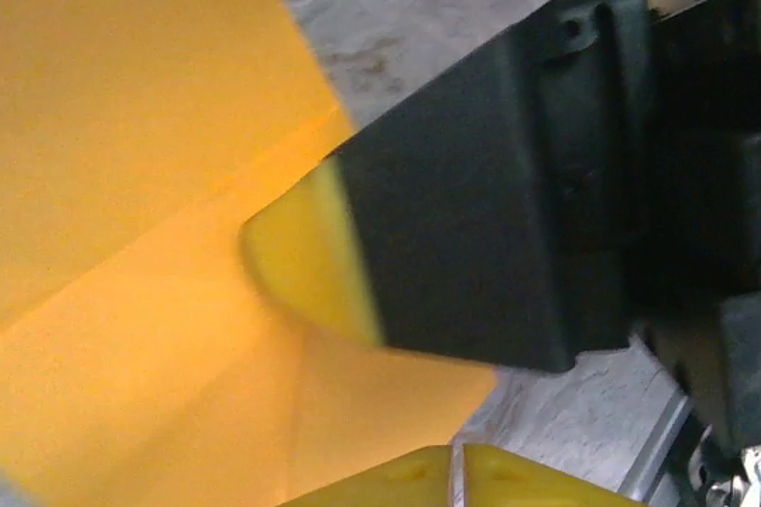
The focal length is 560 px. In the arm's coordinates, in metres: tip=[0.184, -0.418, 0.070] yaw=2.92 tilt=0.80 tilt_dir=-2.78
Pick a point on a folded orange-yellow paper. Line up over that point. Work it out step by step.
Folded orange-yellow paper: pixel (145, 238)
Spot straight below the gripper: (309, 403)
Error right in the image ≈ -0.035 m
Error up in the image ≈ 0.040 m
Image right, in the arm's axes = (cos(yaw), sin(yaw)) = (cos(2.92), sin(2.92)) = (-0.976, 0.220)
Image up, in the arm's axes = (-sin(yaw), cos(yaw)) = (-0.220, -0.976)
Move = error right × image right + error up × image up = -0.035 × (-0.976, 0.220) + 0.040 × (-0.220, -0.976) = (0.025, -0.047) m
Goal = tip + move = (0.184, -0.418) + (0.025, -0.047) = (0.209, -0.465) m
Distance to move = √(0.025² + (-0.047)²) = 0.053 m
Lined up already (within 0.02 m)? 0.053 ≥ 0.02, so no
